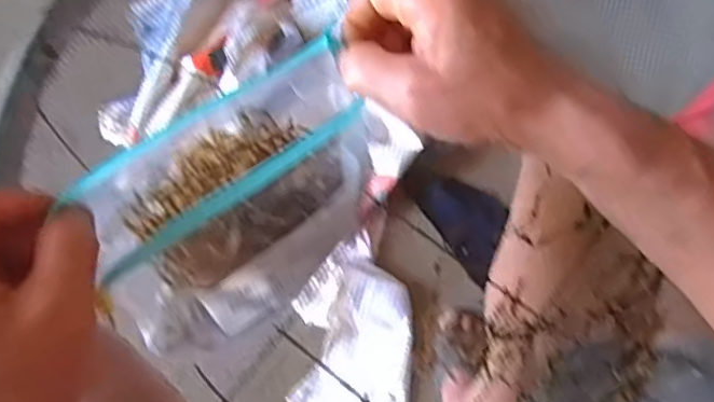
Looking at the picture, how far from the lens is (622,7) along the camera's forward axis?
482mm

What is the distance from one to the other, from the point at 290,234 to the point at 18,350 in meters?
0.139

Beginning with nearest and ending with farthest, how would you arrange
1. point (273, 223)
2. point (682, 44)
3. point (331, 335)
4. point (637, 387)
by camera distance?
1. point (273, 223)
2. point (637, 387)
3. point (682, 44)
4. point (331, 335)

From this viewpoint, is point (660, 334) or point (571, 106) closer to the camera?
point (571, 106)

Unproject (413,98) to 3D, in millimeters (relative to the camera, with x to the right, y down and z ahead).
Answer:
(26, -46, 287)

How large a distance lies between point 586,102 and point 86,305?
0.232 m

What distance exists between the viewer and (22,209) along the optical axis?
0.304 meters

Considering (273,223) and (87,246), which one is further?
(273,223)

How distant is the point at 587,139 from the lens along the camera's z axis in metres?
0.272

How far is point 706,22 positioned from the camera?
427 mm

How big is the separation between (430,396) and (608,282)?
17.90 inches

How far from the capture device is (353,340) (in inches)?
34.64

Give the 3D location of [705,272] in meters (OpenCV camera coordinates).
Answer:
(0.163, 0.033, 0.284)

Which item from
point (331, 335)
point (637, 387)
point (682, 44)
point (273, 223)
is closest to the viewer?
point (273, 223)

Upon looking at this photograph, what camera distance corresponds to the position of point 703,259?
0.917ft

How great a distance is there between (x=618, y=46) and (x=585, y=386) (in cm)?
27.1

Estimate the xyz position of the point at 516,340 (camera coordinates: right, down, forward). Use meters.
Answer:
(0.111, 0.097, 0.437)

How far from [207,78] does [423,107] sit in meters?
0.777

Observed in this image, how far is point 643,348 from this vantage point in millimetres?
419

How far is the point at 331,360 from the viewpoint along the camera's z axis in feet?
2.874

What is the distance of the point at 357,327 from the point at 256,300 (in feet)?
1.743

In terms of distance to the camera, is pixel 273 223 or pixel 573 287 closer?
pixel 273 223

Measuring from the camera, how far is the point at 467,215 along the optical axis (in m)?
0.947
